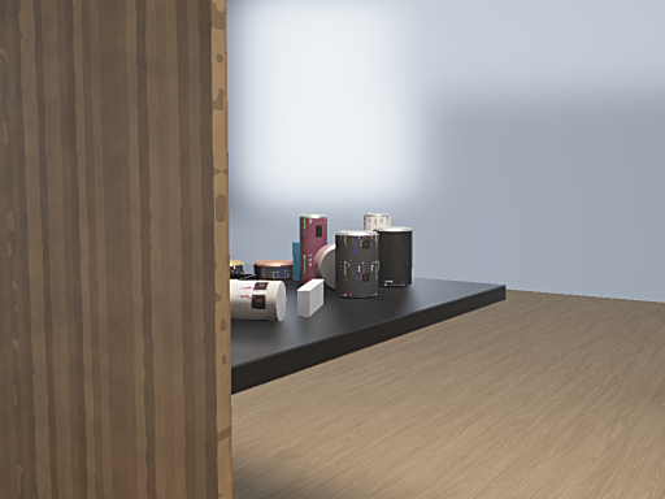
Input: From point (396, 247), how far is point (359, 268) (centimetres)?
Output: 15
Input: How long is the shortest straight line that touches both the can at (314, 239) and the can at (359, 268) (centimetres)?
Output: 10
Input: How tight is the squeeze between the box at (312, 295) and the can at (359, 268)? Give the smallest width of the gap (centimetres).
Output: 6
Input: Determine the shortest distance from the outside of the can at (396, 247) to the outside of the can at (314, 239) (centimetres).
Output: 9
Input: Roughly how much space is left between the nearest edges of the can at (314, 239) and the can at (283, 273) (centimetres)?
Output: 6
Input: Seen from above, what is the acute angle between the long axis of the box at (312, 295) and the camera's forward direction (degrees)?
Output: 9
